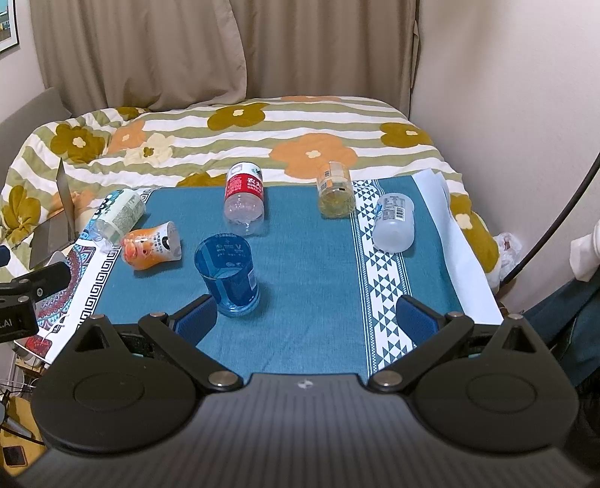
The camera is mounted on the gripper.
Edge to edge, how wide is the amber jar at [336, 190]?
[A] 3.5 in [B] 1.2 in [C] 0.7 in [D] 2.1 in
D
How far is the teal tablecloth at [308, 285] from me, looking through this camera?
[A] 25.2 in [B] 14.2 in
B
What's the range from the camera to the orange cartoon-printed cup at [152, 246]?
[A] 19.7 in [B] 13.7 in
B
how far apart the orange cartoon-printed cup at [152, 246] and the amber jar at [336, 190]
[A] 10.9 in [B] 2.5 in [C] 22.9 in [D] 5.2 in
A
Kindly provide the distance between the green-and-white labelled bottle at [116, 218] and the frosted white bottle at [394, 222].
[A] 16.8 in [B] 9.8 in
A
